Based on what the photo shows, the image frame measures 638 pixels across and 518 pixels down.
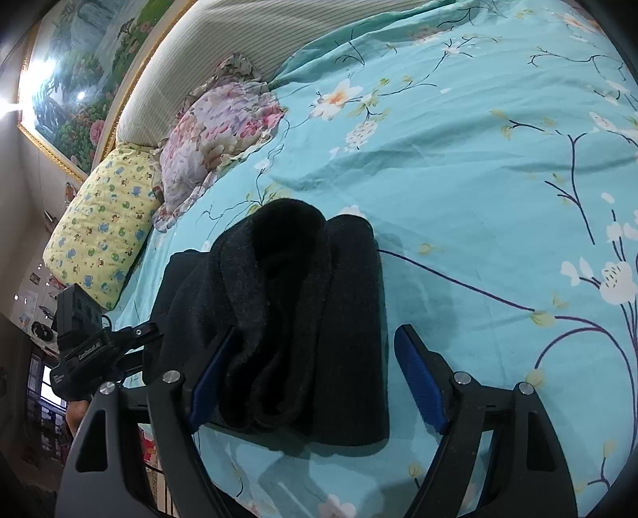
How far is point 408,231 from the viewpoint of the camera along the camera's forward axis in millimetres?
138

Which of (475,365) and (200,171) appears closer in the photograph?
(475,365)

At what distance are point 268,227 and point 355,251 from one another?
47 mm

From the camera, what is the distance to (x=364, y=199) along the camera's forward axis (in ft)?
0.590

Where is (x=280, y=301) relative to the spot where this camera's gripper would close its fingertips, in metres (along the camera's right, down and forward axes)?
(-0.018, -0.018, -0.013)

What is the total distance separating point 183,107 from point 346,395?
71.5cm

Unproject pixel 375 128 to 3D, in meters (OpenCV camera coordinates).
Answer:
(0.061, -0.140, 0.225)

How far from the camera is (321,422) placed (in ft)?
0.305

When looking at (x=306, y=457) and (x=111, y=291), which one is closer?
(x=306, y=457)

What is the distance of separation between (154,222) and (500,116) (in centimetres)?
77.1

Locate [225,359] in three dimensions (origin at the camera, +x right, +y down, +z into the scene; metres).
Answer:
(-0.038, 0.040, 0.091)

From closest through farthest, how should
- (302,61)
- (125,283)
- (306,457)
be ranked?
1. (306,457)
2. (302,61)
3. (125,283)

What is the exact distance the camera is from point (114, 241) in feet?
1.731

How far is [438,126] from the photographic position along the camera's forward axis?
150 millimetres

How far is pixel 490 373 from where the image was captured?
7.3 centimetres

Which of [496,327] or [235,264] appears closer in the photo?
[496,327]

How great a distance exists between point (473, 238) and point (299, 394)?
113 mm

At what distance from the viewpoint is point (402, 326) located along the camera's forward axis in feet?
0.340

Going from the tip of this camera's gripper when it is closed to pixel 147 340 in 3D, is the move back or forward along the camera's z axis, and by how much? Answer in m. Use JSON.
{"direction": "forward", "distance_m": 0.048}

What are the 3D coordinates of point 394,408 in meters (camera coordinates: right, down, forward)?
(0.036, 0.066, 0.094)

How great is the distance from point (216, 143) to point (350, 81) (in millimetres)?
306

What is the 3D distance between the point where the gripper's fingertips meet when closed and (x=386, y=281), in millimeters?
46

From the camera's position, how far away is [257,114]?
0.437 metres

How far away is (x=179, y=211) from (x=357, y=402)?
0.601 meters

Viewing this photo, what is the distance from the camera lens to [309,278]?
0.125m

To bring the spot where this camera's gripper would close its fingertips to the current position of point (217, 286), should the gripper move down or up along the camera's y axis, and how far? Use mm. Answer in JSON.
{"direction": "up", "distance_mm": 24}

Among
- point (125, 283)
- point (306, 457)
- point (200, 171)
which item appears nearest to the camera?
point (306, 457)
